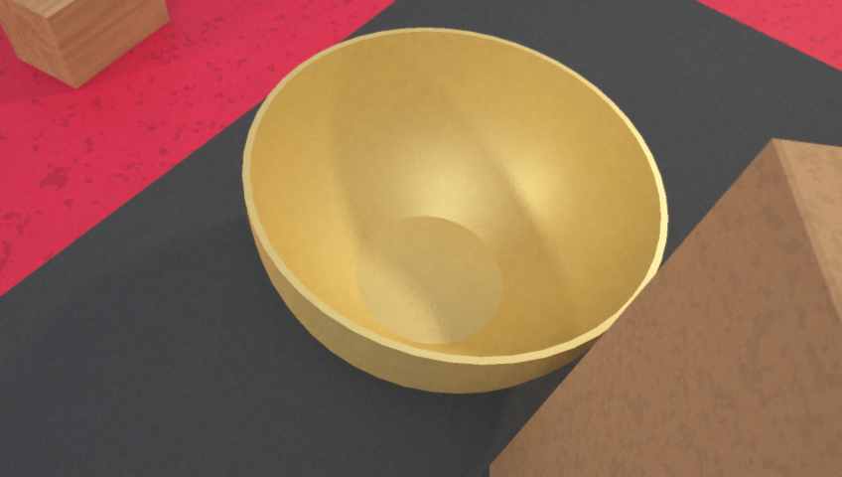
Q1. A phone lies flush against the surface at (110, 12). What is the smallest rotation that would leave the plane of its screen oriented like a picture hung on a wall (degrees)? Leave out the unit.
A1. 0

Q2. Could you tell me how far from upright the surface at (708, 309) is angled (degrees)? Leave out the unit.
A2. 0

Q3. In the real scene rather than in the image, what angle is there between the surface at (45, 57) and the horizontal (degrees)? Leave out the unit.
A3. 90

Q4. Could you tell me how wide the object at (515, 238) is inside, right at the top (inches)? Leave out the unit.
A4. 6.5

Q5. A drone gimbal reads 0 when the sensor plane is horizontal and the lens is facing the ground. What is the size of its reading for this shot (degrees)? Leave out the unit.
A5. 35

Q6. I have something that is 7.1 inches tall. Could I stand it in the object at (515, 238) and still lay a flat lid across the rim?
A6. No

